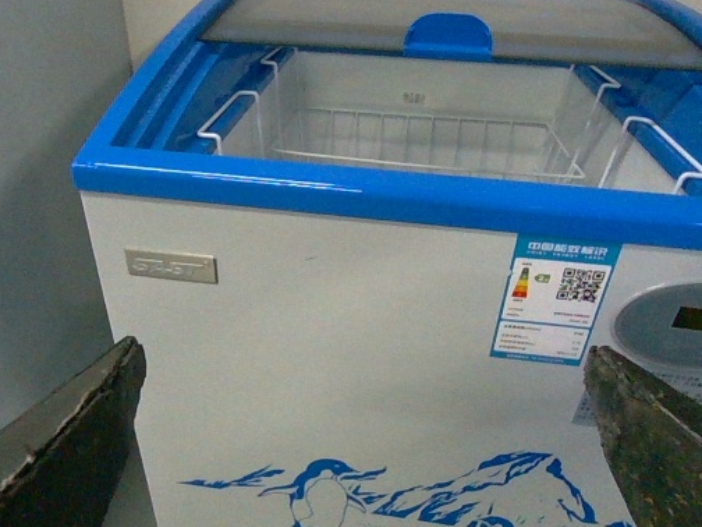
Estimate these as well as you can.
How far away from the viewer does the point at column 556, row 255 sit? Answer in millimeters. 372
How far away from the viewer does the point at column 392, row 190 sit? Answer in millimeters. 362
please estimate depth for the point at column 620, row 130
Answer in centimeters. 61.9
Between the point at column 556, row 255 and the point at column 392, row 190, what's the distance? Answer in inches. 4.6
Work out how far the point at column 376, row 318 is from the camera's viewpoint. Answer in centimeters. 41.6
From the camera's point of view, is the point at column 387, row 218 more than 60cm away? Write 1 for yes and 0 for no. 0
